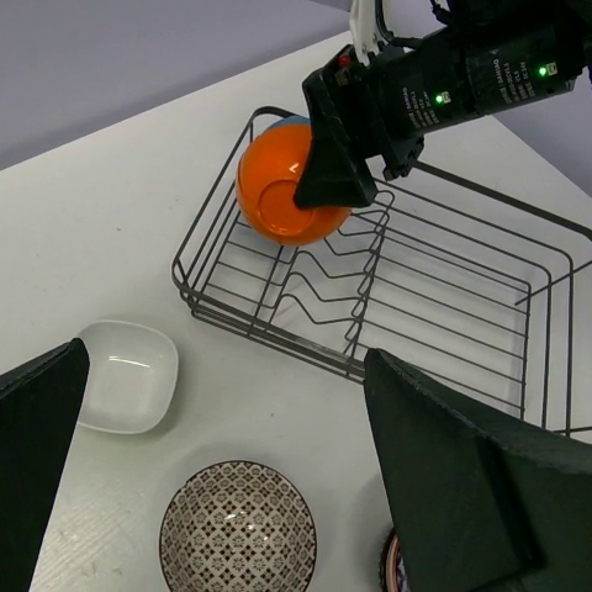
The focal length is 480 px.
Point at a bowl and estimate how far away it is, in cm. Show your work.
Pixel: (238, 530)
Edge pixels: (162, 526), (313, 526)
Span in the image = 313 − 162 = 151 px
Physical span ≈ 11.4 cm
Distance = focal length × physical span ÷ span in the image = 480 × 11.4 ÷ 151 = 36.2 cm
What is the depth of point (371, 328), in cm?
54.4
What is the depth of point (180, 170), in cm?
61.0
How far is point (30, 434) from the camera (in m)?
0.110
